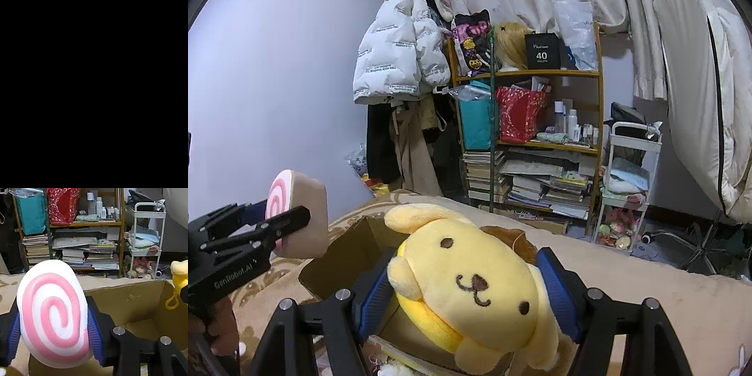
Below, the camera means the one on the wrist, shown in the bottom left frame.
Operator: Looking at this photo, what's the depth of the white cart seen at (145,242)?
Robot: 89.3 cm.
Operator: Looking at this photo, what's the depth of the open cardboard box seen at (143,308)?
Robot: 32.2 cm.
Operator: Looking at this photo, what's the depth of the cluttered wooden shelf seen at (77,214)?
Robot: 102.1 cm.
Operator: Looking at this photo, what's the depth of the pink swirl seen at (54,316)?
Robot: 10.2 cm.
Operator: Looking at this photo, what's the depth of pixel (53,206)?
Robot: 87.1 cm.
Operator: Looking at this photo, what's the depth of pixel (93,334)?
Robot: 9.3 cm.
